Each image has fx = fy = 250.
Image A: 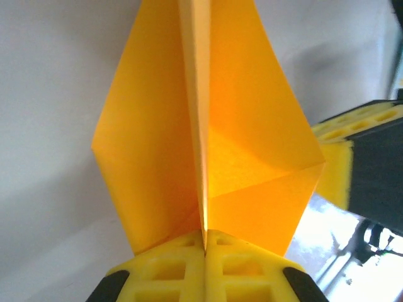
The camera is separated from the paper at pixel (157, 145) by 10 centimeters.
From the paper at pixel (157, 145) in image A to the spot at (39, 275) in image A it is 7 centimeters.
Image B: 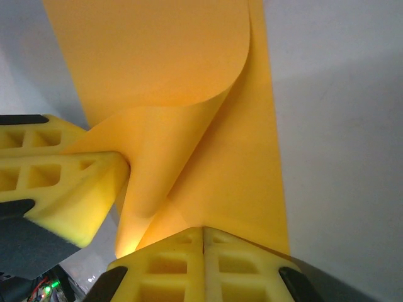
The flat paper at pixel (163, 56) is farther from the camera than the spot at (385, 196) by 3 centimeters.
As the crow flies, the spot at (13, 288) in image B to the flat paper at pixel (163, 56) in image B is 45 centimeters.
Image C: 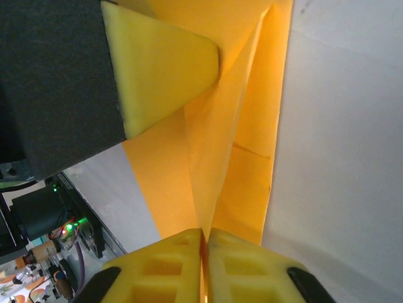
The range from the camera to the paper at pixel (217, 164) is 11 centimeters.
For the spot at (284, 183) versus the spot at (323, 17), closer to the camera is the spot at (323, 17).
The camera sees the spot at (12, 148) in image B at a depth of 10 centimeters.
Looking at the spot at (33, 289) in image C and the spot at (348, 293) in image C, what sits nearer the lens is the spot at (348, 293) in image C.
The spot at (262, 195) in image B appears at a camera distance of 7 centimeters.
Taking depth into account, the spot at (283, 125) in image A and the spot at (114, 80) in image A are 8 centimeters apart.
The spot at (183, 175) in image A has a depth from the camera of 10 centimeters.
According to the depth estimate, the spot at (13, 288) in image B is 36 centimeters from the camera.
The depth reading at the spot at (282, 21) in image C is 7 centimeters.
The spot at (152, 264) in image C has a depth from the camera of 7 centimeters.
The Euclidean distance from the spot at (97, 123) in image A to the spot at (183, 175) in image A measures 4 centimeters.
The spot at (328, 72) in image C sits 6 centimeters from the camera.
